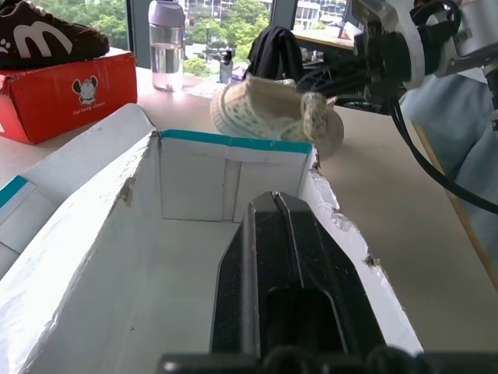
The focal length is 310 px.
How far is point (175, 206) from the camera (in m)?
0.247
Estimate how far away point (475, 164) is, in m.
0.654
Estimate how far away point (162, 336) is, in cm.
18.9
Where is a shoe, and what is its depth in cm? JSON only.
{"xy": [257, 107], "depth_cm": 30.1}
